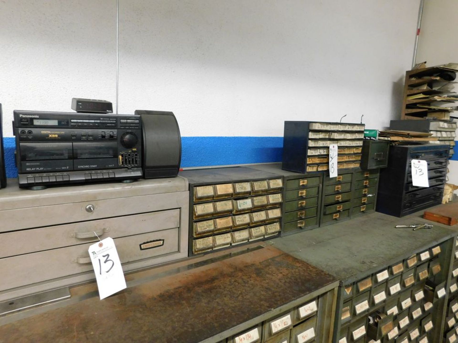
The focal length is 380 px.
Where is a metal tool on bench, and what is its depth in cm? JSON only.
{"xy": [415, 226], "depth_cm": 128.1}
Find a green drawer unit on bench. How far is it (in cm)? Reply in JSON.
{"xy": [297, 198], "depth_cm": 117.3}
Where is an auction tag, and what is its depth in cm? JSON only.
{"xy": [106, 267], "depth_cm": 82.7}
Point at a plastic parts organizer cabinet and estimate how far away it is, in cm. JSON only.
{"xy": [232, 207], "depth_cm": 102.6}
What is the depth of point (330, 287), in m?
0.907
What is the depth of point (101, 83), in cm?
105.1
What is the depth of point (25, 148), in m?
0.796
